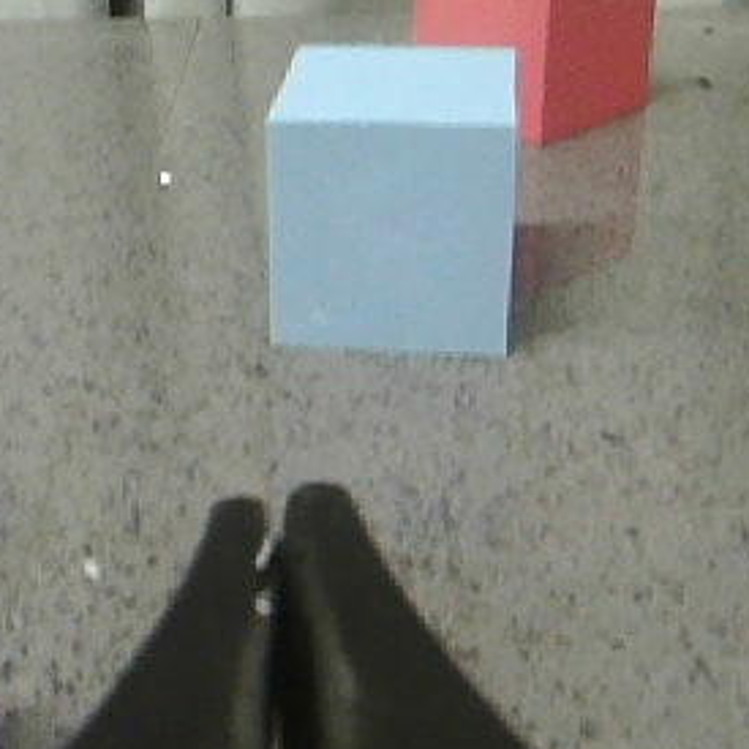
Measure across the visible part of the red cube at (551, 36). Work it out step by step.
Physical size ≈ 8.4 cm
Edges: (415, 24), (651, 45)
Size in pixels = √((651 - 415)² + (45 - 24)²) = 237 px
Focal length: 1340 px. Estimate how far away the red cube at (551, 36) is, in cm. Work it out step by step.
Depth = focal length × physical size / size in pixels = 1340 × 8.4 / 237 = 47.5 cm
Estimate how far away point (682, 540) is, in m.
0.26
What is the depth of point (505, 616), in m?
0.24
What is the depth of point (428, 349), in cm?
33.5
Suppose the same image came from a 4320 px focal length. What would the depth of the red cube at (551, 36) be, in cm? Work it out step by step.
Depth = focal length × physical size / size in pixels = 4320 × 8.4 / 237 = 153.1 cm
